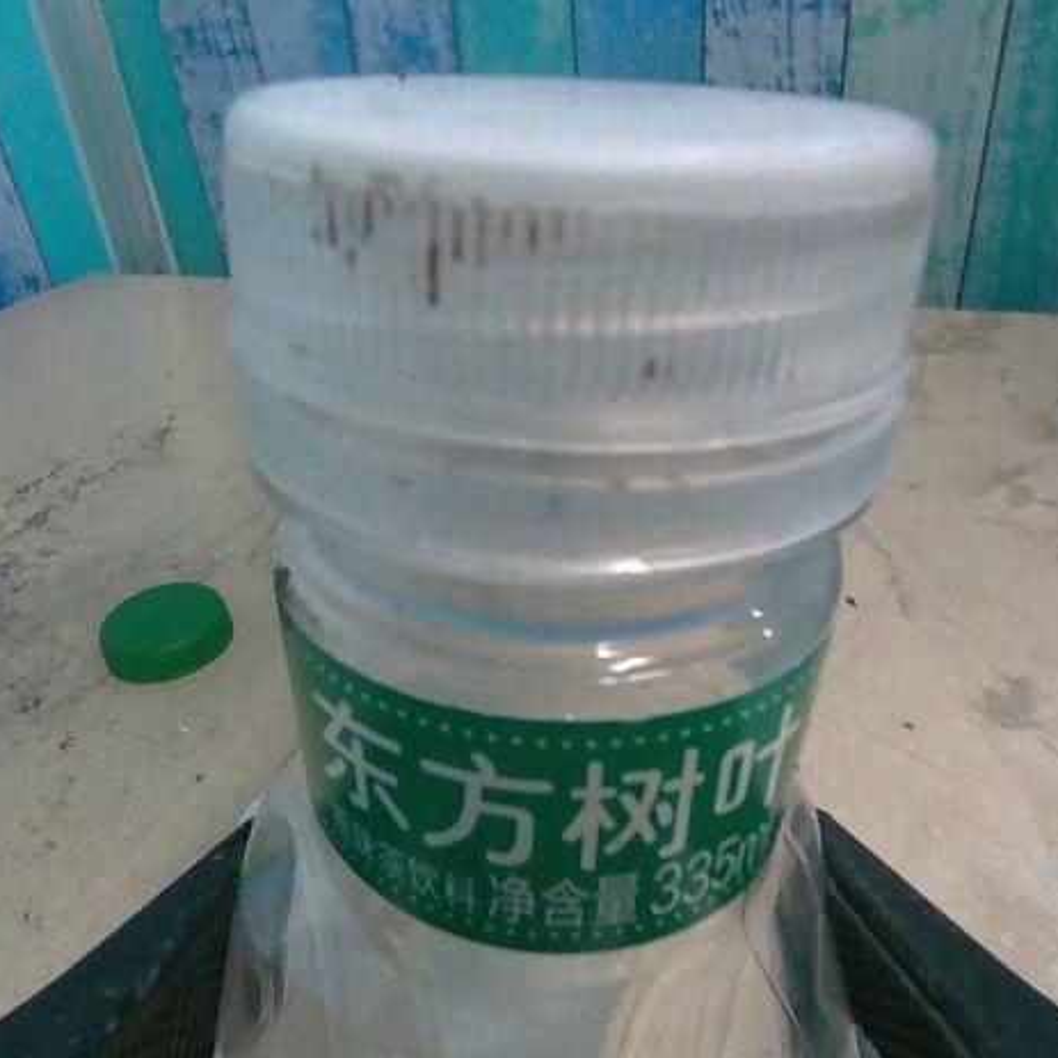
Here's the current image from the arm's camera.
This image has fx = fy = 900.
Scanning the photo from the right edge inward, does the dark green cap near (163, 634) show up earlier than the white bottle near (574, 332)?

No

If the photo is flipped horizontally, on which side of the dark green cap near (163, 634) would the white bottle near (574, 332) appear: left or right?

Left

